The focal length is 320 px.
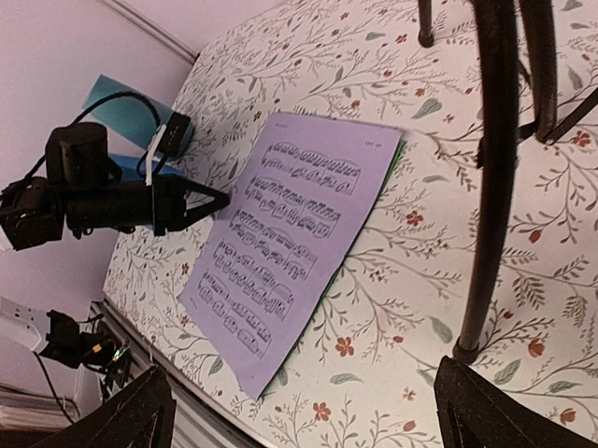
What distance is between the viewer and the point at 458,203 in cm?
23.6

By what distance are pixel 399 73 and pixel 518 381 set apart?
0.317 meters

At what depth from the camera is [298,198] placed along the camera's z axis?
34.3 centimetres

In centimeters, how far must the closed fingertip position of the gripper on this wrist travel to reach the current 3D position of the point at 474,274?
9.2

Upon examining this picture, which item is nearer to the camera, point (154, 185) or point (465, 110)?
point (465, 110)

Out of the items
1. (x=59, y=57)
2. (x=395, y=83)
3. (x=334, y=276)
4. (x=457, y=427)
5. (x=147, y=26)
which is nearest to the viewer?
(x=457, y=427)

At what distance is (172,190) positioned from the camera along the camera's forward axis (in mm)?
344

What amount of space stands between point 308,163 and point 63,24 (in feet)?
2.487

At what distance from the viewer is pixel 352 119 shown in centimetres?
33.7

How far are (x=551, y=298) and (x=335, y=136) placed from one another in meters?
0.263

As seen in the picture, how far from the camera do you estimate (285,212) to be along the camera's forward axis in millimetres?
349

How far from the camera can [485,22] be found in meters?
0.065

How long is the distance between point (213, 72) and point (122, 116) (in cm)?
25.3

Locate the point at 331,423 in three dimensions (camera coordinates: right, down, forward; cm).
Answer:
(2.6, 17.1, 23.3)

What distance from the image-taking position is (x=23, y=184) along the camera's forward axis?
28.1cm

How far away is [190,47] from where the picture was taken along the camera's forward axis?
2.612 ft

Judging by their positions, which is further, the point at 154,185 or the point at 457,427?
the point at 154,185

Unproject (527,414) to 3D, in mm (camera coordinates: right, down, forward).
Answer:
(55, 47, 54)

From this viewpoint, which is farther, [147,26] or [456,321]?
[147,26]

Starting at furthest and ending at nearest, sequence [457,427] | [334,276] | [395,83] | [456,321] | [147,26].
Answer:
[147,26] → [395,83] → [334,276] → [456,321] → [457,427]

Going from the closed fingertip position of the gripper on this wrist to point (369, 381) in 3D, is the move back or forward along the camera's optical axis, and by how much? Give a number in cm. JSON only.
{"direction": "forward", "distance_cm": 13.6}

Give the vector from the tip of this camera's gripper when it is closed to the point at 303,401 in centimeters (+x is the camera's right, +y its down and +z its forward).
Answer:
(0.1, 11.0, 16.4)

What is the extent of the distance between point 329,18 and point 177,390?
603mm

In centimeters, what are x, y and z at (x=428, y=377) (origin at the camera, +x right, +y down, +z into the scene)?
(9.4, 11.5, 20.4)

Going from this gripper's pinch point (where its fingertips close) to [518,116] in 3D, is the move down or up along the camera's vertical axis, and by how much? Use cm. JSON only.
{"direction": "up", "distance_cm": 8.5}

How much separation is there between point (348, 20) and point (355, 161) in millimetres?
264

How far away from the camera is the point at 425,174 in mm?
263
